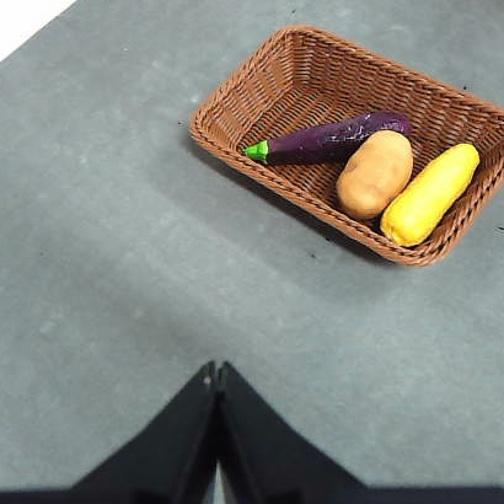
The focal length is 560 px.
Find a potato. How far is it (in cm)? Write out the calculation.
Position in the image: (375, 175)
Edge pixels: (343, 209), (407, 140)
Size in pixels = sqrt((407 - 343)**2 + (209 - 140)**2) = 94 px
Actual size ~ 9.0 cm
Distance from the camera = focal length * actual size / size in pixels = 560 * 9.0 / 94 = 53.6 cm
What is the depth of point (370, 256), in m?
0.555
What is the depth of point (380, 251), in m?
0.491
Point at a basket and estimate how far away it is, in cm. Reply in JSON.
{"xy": [307, 76], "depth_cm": 65.9}
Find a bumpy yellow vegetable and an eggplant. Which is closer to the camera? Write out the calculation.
Bumpy yellow vegetable: at (413, 214), depth ~ 49.2 cm
Eggplant: at (328, 143), depth ~ 56.9 cm
Depths: 49.2 < 56.9
Closer to the camera: bumpy yellow vegetable
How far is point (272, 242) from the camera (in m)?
0.577
